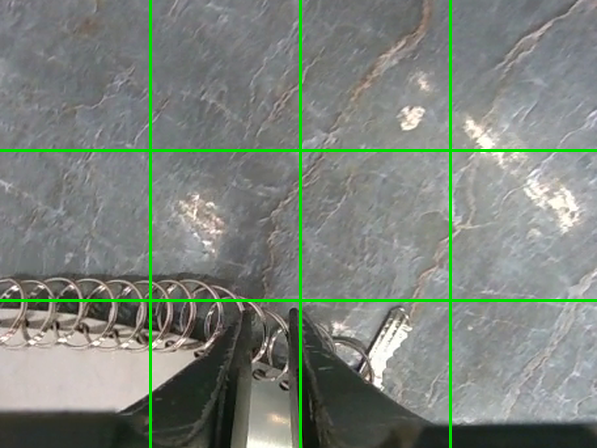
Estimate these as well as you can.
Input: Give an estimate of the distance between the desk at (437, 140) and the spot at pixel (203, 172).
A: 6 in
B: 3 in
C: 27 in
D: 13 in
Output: B
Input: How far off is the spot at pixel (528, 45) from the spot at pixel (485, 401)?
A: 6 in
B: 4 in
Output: B
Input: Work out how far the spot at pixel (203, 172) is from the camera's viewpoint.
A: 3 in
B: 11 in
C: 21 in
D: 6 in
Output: D
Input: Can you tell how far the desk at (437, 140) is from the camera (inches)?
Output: 6 in
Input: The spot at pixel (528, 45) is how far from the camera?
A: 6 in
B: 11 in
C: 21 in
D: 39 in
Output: A
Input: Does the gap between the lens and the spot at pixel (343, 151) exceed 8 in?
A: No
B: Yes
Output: A
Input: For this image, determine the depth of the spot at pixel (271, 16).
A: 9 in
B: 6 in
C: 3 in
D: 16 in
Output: B
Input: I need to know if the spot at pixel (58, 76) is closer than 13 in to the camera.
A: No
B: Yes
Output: B
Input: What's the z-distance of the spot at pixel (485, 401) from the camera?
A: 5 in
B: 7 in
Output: B
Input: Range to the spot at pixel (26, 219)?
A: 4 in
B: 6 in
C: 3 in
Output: B
